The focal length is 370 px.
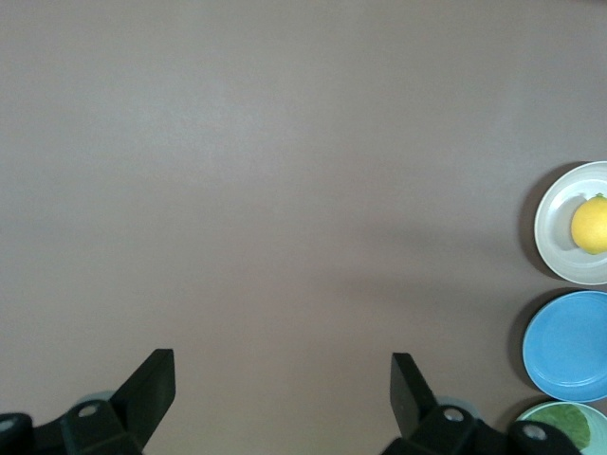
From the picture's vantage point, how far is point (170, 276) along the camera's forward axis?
621 millimetres

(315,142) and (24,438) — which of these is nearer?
(24,438)

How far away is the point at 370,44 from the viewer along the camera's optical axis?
566 millimetres

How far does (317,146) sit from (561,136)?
15.31 inches

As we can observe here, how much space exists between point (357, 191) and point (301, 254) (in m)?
0.138

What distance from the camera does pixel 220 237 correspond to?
0.611 metres

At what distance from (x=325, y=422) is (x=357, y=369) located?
11.4 centimetres

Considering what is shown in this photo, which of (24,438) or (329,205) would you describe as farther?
(329,205)

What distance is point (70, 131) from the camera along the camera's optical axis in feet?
1.942

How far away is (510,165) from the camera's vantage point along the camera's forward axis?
0.586 metres

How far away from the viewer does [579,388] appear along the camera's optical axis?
0.624m

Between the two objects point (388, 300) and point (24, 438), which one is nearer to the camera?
point (24, 438)

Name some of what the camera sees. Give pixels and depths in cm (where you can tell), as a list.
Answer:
- beige plate (552, 232): 58.5 cm
- lettuce (568, 426)
- lemon (590, 224): 54.5 cm

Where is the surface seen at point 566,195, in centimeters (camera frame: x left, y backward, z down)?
(-41.4, -57.9, -5.7)

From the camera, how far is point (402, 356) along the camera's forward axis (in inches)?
5.72

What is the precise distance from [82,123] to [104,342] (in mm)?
373

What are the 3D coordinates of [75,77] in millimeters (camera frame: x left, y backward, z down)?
(368, -580, -246)

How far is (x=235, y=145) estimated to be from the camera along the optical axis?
591 millimetres
